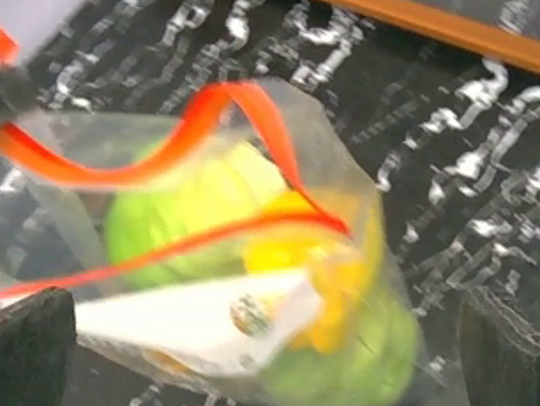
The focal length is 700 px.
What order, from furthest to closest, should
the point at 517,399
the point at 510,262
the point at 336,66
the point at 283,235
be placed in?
the point at 336,66 → the point at 510,262 → the point at 283,235 → the point at 517,399

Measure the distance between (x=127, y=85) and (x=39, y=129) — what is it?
333 mm

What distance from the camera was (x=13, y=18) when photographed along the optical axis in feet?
2.190

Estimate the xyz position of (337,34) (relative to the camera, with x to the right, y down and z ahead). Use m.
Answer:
(0.055, -0.135, 0.557)

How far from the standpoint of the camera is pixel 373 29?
0.548m

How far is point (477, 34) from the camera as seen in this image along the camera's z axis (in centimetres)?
48.3

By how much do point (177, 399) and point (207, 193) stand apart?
0.685 ft

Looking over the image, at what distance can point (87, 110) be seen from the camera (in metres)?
0.609

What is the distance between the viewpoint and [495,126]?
46.9 cm

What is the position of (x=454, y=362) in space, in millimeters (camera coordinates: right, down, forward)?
(109, 94, 402)

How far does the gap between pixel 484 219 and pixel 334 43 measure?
7.82 inches

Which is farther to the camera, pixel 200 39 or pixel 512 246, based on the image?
pixel 200 39

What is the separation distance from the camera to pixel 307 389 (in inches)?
12.46

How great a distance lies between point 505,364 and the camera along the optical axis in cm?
11.7

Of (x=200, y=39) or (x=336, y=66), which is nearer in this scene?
(x=336, y=66)

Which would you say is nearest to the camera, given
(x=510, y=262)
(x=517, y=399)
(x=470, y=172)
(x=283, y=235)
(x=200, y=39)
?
(x=517, y=399)

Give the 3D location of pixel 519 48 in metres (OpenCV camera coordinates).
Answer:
(0.170, -0.105, 0.466)

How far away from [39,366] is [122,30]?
21.97 inches

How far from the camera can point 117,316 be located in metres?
0.267

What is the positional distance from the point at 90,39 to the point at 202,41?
11.9cm

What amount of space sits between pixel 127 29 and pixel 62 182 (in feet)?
1.276

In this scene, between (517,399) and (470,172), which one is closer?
(517,399)

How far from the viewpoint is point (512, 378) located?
11.4 cm
